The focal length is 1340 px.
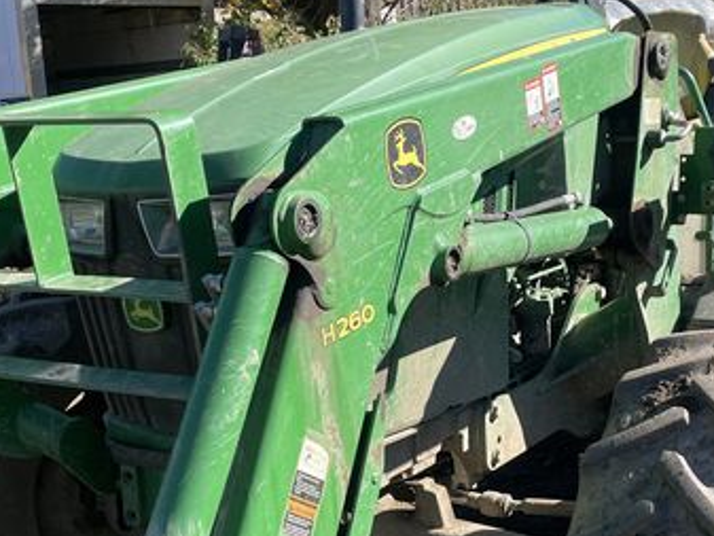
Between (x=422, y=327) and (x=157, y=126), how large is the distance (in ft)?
2.67

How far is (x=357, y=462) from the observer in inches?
103

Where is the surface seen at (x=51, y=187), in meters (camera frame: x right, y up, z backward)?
(-0.63, 0.16, -2.82)

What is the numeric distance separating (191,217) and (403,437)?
77cm

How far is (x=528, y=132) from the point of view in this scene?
3085 millimetres

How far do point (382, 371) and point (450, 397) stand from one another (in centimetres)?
42

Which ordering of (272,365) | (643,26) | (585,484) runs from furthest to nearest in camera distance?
(643,26), (585,484), (272,365)

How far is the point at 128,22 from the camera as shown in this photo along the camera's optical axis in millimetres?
18625

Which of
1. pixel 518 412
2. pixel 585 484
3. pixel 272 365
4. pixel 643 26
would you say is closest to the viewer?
pixel 272 365

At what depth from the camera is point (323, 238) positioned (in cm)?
240

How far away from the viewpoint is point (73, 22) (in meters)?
19.0

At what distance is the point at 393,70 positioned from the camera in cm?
326

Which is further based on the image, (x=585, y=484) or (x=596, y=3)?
(x=596, y=3)

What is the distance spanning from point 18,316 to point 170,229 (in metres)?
0.91

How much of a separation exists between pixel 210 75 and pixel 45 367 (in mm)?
1180

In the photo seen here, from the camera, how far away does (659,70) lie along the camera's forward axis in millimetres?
3641

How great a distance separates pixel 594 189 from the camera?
3.60m

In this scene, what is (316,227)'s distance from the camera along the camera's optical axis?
238 centimetres

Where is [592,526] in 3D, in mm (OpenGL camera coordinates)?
(482, -530, -2695)

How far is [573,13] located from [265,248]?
6.26 feet

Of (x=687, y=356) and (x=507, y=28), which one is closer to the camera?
(x=687, y=356)

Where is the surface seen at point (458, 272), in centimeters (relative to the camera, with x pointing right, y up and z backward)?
(21, -1, -281)
